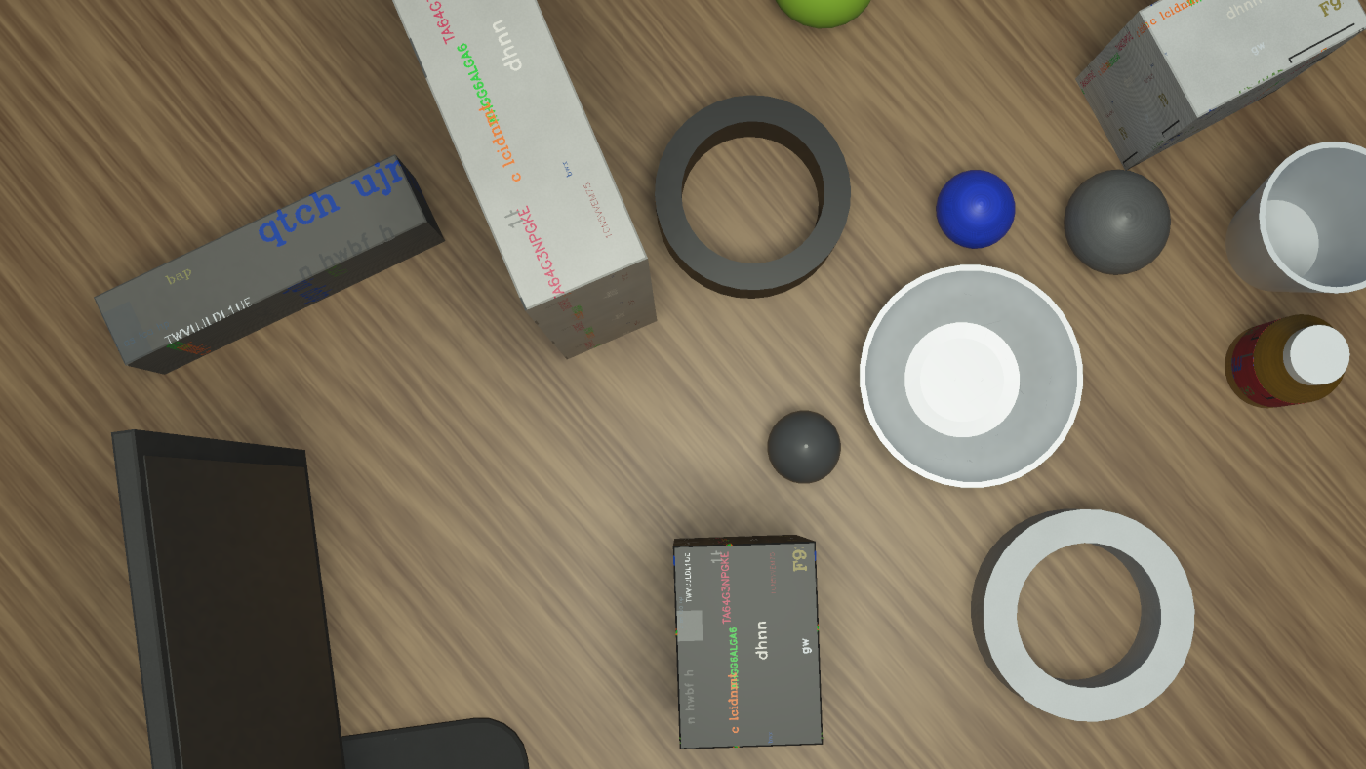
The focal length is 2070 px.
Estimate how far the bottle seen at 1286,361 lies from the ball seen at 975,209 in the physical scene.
about 17.9 cm
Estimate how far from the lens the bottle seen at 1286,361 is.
about 105.5 cm
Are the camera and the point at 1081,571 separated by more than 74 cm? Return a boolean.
true
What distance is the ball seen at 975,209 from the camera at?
about 110.6 cm
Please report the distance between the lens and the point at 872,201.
about 114.9 cm
